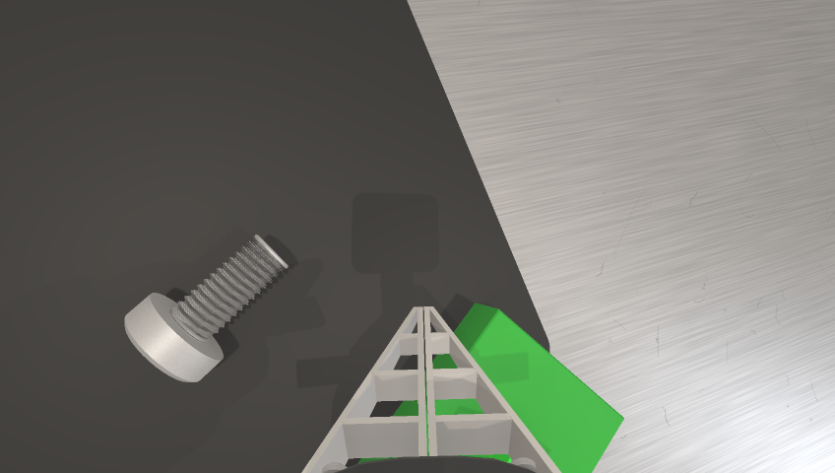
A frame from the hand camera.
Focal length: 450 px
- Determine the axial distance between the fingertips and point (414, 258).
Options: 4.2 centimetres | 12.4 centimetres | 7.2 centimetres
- 7.2 centimetres
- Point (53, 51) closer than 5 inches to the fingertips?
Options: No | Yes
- No
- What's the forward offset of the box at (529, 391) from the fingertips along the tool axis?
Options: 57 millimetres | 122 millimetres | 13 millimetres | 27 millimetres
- 27 millimetres
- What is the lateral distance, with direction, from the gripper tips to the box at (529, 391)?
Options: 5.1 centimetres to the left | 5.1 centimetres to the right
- 5.1 centimetres to the right
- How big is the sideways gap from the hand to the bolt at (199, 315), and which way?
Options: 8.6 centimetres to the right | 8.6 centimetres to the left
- 8.6 centimetres to the left
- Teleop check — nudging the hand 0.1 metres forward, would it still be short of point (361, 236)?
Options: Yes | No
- No
